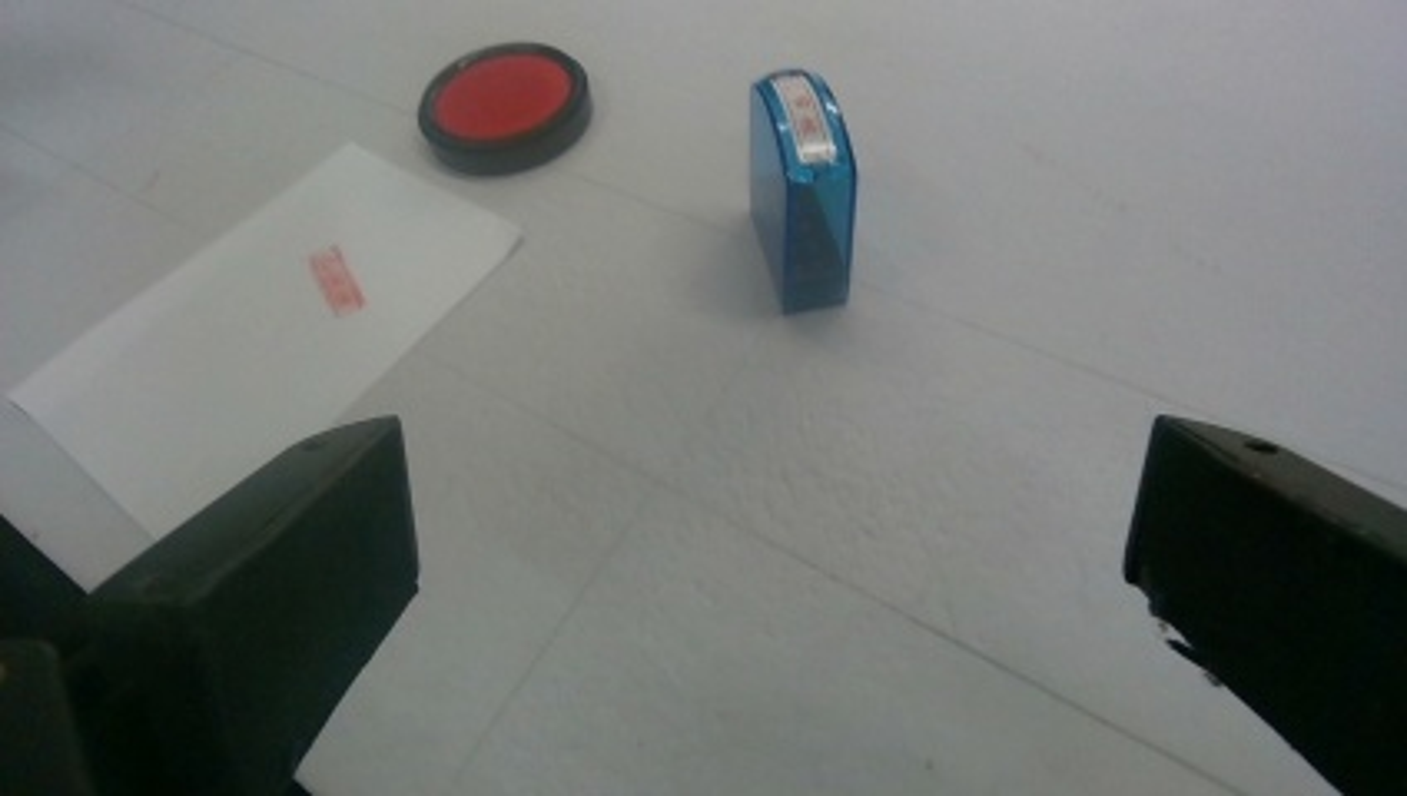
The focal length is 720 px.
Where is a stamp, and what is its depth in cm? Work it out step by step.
Location: (801, 190)
Opposite edges: (804, 71), (804, 310)
Size in pixels = 310 - 71 = 239 px
Actual size: about 6.9 cm
Distance from the camera = focal length * actual size / size in pixels = 720 * 6.9 / 239 = 20.8 cm
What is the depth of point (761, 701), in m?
0.172
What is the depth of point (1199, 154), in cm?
25.2
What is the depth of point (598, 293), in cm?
24.3
